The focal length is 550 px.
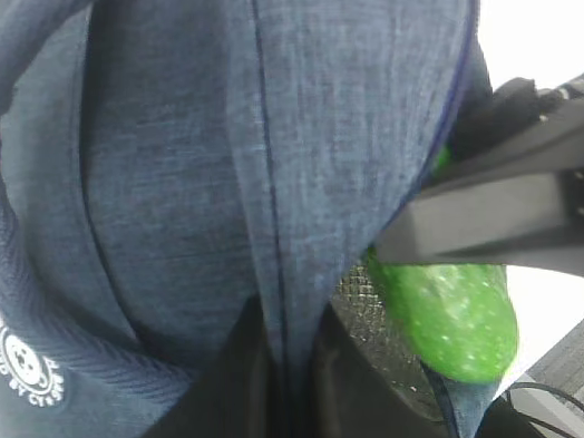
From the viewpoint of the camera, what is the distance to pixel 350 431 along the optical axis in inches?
2.91

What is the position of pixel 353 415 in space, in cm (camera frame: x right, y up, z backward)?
(0.9, -2.7, -7.8)

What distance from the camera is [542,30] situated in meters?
0.320

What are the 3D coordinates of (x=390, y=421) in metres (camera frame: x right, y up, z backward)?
(0.013, -0.027, -0.076)

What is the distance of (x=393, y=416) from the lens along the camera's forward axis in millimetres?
77

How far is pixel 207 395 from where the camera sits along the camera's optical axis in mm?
81

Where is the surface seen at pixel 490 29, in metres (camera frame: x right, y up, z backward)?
(0.114, 0.109, -0.314)

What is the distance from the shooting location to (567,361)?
1.322 m

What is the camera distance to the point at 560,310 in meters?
0.428

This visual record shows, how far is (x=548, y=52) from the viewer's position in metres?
0.323

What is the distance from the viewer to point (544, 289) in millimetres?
422

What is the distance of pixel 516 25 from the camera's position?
0.316m

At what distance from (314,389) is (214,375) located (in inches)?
0.65
